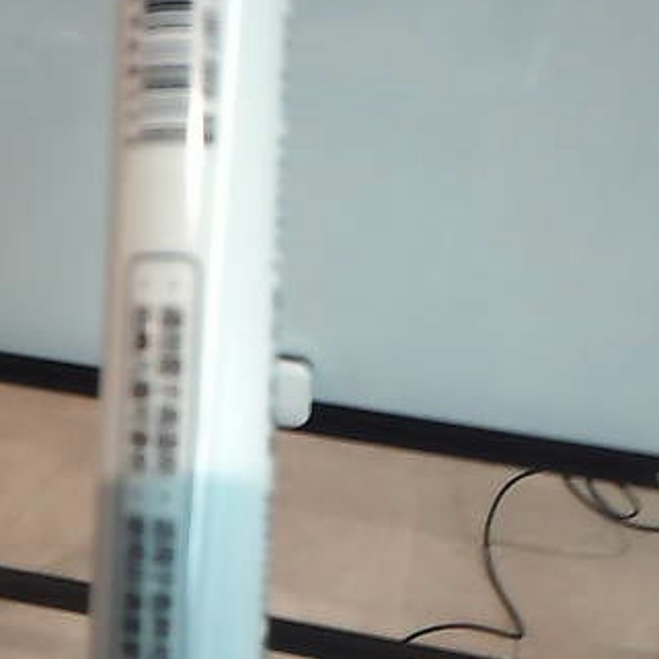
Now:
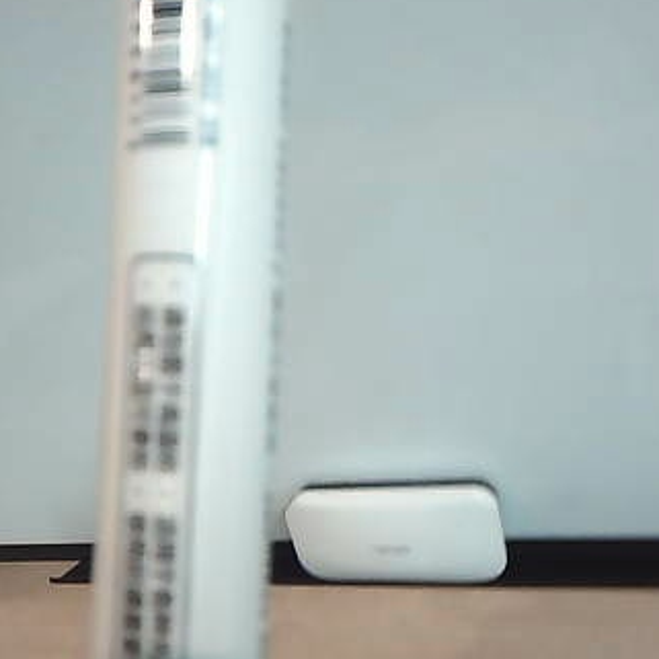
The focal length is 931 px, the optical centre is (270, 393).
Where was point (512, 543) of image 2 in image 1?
[316, 404]
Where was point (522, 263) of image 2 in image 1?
[362, 223]
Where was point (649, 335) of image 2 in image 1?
[432, 287]
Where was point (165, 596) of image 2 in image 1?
moved
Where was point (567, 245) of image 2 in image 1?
[393, 218]
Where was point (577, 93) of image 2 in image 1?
[420, 125]
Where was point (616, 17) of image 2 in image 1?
[454, 86]
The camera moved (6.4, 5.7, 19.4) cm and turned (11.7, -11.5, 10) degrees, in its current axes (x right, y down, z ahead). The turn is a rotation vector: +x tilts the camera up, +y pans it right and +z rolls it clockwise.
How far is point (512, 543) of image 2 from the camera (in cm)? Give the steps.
In image 1: (316, 404)
Lens distortion: small
Without the rotation = (316, 404) rotated by (-11.7, 11.5, -10) degrees = (529, 575)
Shift in y = 575 − 543 = 32 px
Pixels from centre = 575 − 393 = 182 px
Depth = (focal length × move down − pixels from centre × move ahead) / shift = (931 × 5.7 − 182 × 19.4) / 32 = (5306.7 − 3530.8) / 32 = 1775.9 / 32 = 55.5 cm
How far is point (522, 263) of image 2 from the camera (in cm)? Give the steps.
In image 1: (362, 223)
Lens distortion: small
Without the rotation = (362, 223) rotated by (-11.7, 11.5, -10) degrees = (538, 382)
Shift in y = 382 − 263 = 119 px
Pixels from centre = 382 − 393 = -11 px
Depth = (focal length × move down − pixels from centre × move ahead) / shift = (931 × 5.7 − (-11) × 19.4) / 119 = (5306.7 − (-213.4)) / 119 = 5520.1 / 119 = 46.4 cm
